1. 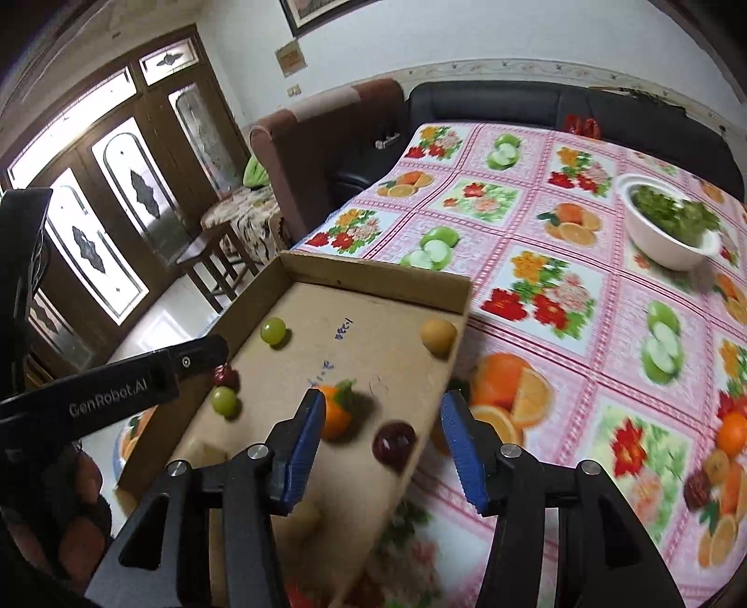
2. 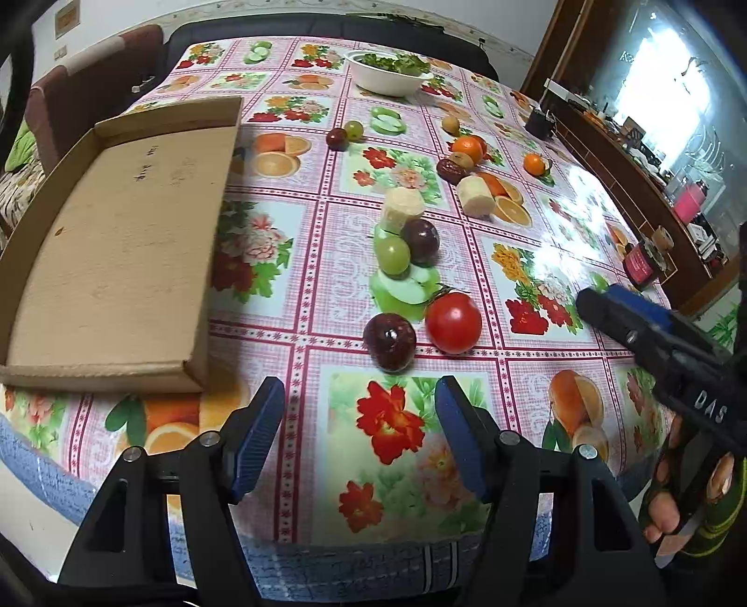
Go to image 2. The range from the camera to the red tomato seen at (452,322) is 6 in.
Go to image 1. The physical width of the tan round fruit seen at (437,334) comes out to 1 in.
